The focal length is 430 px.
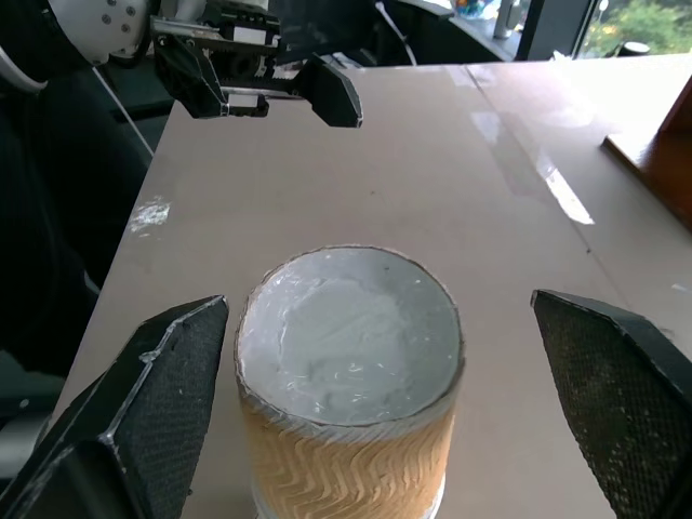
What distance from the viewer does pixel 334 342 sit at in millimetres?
104

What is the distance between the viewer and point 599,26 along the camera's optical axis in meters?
1.039

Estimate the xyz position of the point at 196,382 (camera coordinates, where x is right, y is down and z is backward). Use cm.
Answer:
(-2.8, 2.4, -8.2)

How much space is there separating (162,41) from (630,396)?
0.804 ft

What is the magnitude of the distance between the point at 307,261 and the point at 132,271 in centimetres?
26.0

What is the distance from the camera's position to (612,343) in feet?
0.238

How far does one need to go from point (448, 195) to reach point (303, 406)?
33.6 centimetres

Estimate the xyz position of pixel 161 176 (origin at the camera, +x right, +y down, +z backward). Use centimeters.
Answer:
(-17.5, -8.2, -41.7)

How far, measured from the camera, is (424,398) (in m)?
0.093

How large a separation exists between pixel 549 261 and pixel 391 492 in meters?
0.288

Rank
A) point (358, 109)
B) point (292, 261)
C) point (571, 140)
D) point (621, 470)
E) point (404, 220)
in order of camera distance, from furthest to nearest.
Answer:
point (571, 140) > point (404, 220) > point (358, 109) > point (292, 261) > point (621, 470)

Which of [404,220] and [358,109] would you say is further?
[404,220]

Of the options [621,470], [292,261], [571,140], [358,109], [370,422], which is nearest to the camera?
[621,470]

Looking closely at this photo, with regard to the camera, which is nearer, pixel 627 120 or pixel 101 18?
pixel 101 18

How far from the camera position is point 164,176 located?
1.368 ft

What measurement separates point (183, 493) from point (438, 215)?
1.094ft

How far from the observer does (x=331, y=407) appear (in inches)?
3.64

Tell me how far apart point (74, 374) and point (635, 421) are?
0.299 m

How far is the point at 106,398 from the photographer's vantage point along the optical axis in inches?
2.41

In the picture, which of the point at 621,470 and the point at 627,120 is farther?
the point at 627,120

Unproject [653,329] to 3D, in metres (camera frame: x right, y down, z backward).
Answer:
(0.053, 0.012, -0.071)

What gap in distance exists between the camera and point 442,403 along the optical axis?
0.095 m

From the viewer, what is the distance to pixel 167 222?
37.0 cm
